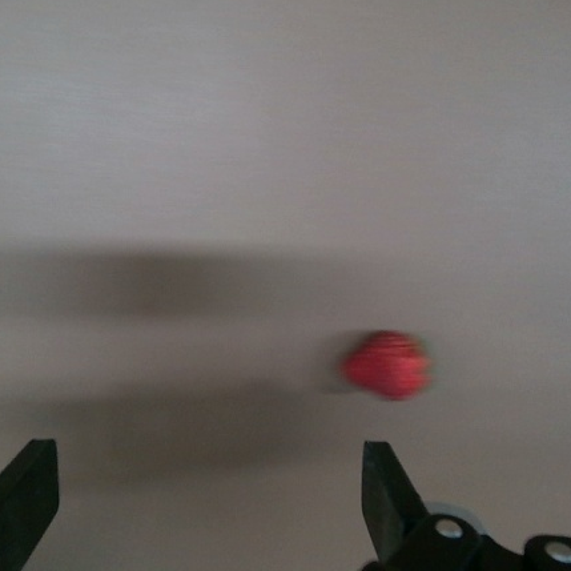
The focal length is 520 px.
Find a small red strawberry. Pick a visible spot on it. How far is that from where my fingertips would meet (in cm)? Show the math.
Where the fingertips would meet: at (211, 452), depth ~ 16.4 cm
Small red strawberry: at (389, 365), depth ~ 23.6 cm
Forward = object depth - fingertip depth = 23.6 - 16.4 = 7.2 cm
Right of the fingertips ~ 7.7 cm
Down from the fingertips ~ -1.3 cm
Distance = sqrt(forward**2 + right**2 + down**2) = sqrt(7.2**2 + 7.7**2 + (-1.3)**2) = 10.6 cm
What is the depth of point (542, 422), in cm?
27.5
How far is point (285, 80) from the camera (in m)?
0.230
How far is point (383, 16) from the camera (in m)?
0.235
